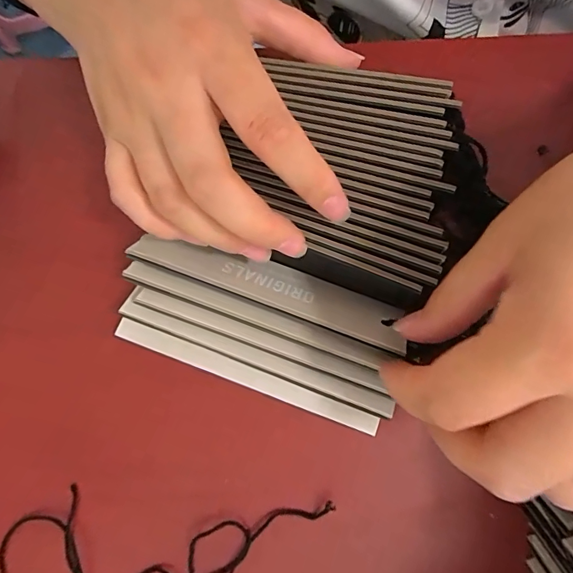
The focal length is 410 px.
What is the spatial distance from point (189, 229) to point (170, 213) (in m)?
0.010

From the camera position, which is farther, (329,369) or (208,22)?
(329,369)

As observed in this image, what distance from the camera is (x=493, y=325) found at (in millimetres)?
110

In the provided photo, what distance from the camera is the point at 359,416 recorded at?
0.188 m

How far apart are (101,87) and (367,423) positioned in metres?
0.177

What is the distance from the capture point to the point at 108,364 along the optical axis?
0.716ft

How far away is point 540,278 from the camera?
4.05 inches

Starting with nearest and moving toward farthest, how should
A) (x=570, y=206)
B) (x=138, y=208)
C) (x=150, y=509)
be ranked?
1. (x=570, y=206)
2. (x=138, y=208)
3. (x=150, y=509)

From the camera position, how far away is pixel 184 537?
7.73 inches

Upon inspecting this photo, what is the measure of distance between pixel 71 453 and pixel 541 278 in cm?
20.7

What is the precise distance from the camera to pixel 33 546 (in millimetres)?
199

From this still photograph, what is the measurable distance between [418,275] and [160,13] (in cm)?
14.0

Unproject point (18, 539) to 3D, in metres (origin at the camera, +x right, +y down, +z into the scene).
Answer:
(-0.114, 0.106, 0.200)

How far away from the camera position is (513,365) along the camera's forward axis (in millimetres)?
102

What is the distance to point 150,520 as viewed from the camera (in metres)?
0.199

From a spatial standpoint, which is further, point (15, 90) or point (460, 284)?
point (15, 90)

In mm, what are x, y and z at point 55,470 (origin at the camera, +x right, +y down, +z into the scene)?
(-102, 80, 204)

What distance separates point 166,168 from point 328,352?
9.7cm

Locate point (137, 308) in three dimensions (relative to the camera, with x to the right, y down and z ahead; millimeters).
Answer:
(-65, 7, 190)

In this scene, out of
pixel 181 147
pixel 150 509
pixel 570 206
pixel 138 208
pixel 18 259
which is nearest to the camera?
pixel 570 206

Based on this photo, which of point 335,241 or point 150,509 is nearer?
point 335,241

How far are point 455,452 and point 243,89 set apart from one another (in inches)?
5.34

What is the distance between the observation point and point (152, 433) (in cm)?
20.9
